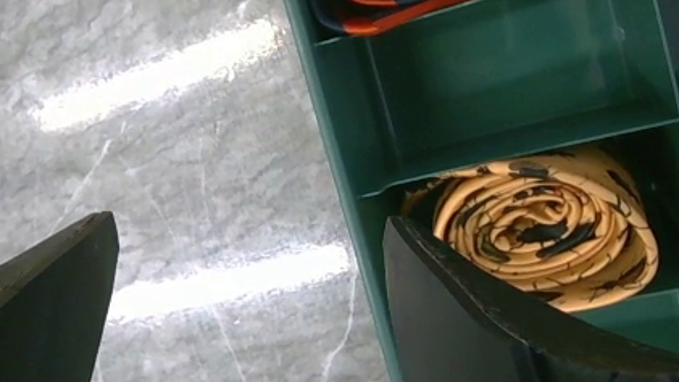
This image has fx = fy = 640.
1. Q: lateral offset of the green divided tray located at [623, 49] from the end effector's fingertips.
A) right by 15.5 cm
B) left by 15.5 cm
A)
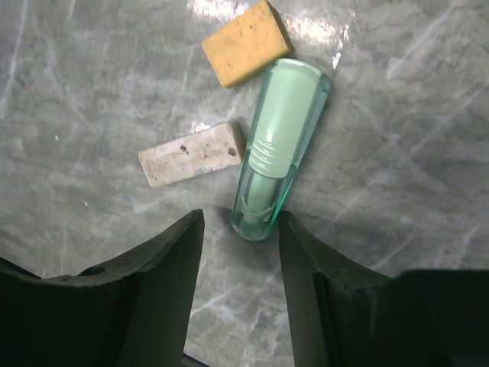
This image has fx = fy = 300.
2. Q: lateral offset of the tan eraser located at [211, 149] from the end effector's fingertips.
Left by 1.3 cm.
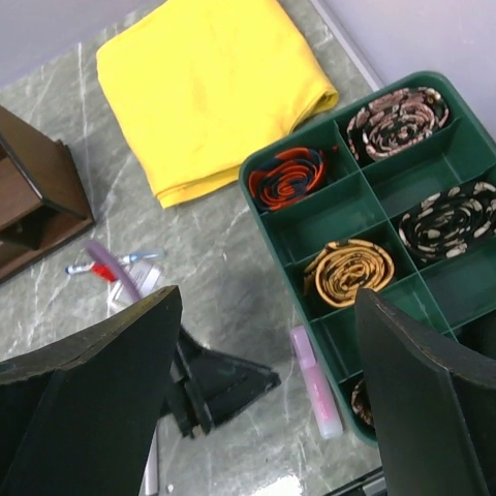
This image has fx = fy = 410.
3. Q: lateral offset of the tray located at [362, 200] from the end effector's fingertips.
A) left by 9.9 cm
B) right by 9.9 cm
B)
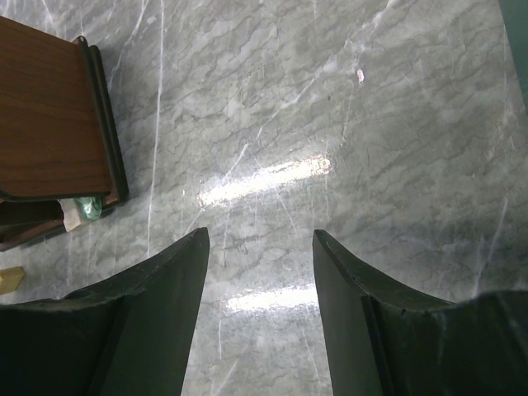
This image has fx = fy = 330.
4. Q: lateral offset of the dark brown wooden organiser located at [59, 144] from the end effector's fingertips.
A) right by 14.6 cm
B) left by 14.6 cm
B)
